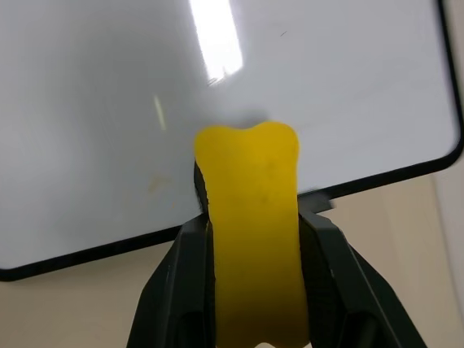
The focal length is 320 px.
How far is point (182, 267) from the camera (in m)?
0.07
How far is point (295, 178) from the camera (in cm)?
8.7
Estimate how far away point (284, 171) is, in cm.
8.7
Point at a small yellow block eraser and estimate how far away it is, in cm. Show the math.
Position in the image: (247, 166)
Opposite edges: (245, 129), (261, 342)
Apparent span = sqrt((261 - 245)**2 + (342 - 129)**2) = 214 px
Real span ~ 5.6 cm
Distance from the camera = focal length * real span / apparent span = 320 * 5.6 / 214 = 8.4 cm
